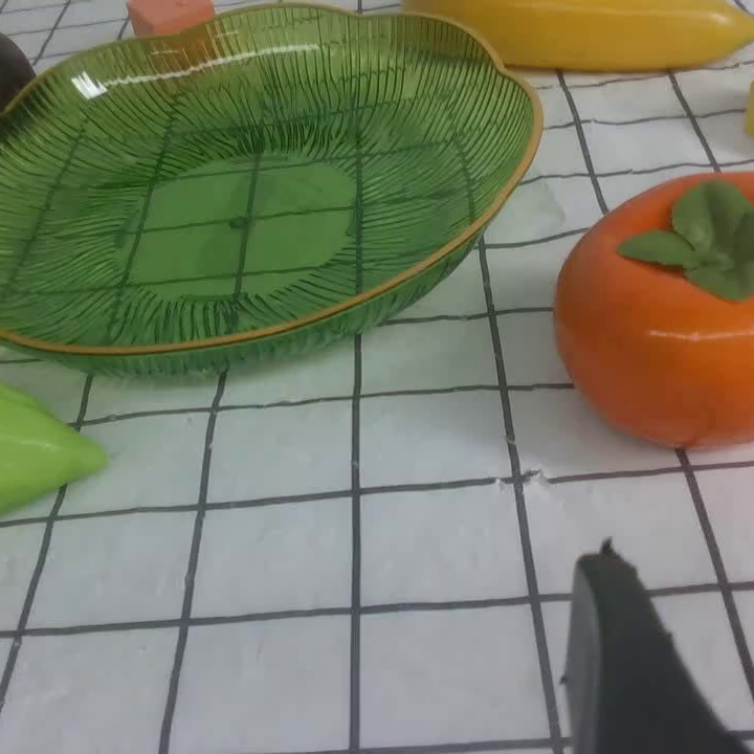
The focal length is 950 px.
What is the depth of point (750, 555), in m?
0.25
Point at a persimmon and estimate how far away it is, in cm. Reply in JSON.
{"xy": [711, 313], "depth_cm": 23.9}
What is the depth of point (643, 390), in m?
0.25
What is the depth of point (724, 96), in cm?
41.1
